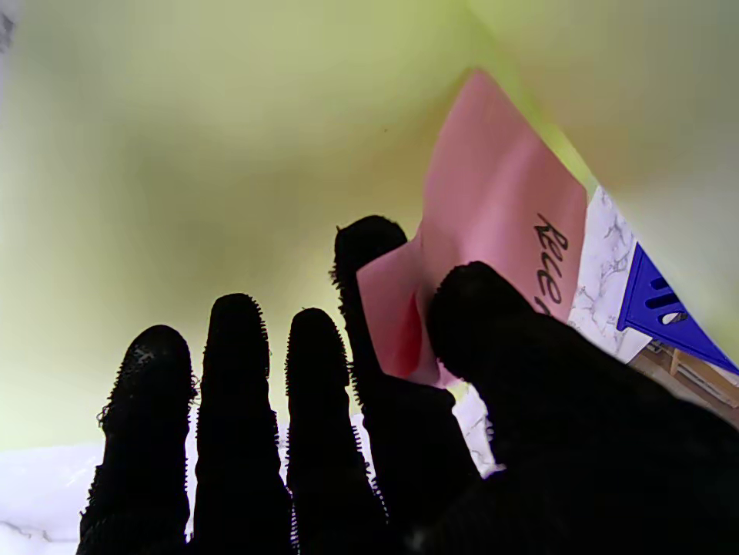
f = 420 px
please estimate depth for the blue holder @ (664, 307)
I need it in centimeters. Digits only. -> 41.8
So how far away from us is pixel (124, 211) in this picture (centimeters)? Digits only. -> 13.9
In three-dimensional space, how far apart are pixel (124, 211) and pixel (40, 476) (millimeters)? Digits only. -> 114
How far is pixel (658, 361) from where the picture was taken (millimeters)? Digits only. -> 675
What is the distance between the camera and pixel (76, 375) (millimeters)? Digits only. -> 150
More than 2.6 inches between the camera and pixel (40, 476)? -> yes
